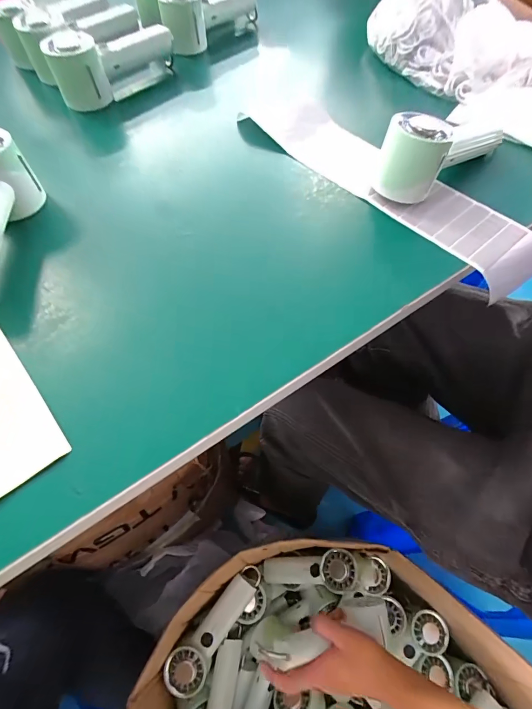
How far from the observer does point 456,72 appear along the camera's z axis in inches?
18.85

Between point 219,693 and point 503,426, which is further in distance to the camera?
point 219,693

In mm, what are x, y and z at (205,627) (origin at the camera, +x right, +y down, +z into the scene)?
(-94, 433, 516)

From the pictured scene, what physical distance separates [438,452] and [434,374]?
117 mm

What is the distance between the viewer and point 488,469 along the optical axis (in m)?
0.370

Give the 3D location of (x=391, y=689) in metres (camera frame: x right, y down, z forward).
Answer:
(0.135, 0.360, 0.339)

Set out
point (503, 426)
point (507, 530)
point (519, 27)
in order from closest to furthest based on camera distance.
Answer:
1. point (507, 530)
2. point (503, 426)
3. point (519, 27)

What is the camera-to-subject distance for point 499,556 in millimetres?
303

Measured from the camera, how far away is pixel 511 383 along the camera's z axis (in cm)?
43.2

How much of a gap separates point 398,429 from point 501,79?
0.474 m

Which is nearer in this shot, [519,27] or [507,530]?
[507,530]

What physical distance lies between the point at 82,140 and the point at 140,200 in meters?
0.101

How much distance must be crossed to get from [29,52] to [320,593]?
94.7 cm

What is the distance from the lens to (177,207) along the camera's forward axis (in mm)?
511

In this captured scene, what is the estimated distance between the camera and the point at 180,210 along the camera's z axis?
0.514 m

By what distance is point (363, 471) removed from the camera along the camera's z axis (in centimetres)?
40.4

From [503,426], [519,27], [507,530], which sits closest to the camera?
[507,530]

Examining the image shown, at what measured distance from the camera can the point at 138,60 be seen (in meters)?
0.490

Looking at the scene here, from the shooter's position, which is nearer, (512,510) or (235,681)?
(512,510)

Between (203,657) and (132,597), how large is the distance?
0.810ft

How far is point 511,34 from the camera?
0.477 m

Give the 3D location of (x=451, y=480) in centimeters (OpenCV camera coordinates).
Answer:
(20.8, 14.3, 36.6)

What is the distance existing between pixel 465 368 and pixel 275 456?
0.295 m
